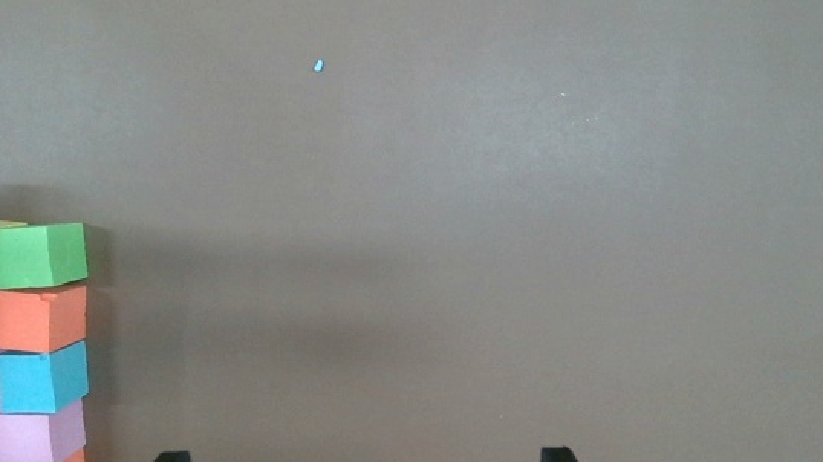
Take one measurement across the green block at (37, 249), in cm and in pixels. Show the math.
Real size ≈ 6.0 cm
Edge pixels: (35, 225), (41, 286)
Size in pixels = √((41 − 35)² + (286 − 225)²) = 61 px
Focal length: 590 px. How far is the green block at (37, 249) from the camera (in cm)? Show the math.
Depth = focal length × real size ÷ size in pixels = 590 × 6.0 ÷ 61 = 58.0 cm
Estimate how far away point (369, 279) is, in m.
0.62
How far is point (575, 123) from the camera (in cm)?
59.6
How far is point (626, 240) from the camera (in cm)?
60.7
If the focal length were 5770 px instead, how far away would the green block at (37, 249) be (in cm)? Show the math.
Depth = focal length × real size ÷ size in pixels = 5770 × 6.0 ÷ 61 = 567.5 cm
